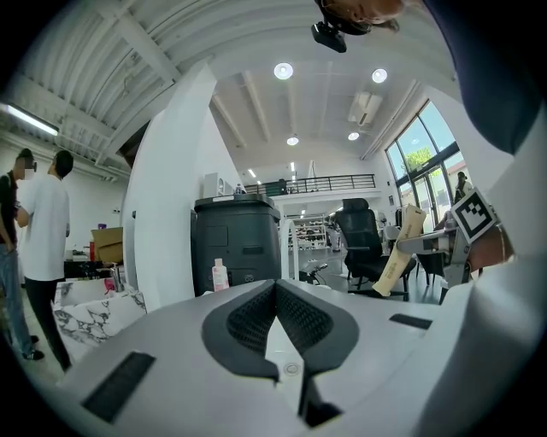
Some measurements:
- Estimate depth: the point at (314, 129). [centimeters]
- About 527.4 centimeters.
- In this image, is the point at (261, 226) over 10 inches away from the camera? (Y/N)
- Y.
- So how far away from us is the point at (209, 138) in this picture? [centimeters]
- About 216.5 centimeters.
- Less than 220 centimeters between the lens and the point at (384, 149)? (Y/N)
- N.
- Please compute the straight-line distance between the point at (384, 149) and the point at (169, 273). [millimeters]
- About 7899 millimeters.
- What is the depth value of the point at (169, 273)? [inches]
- About 19.8 inches.
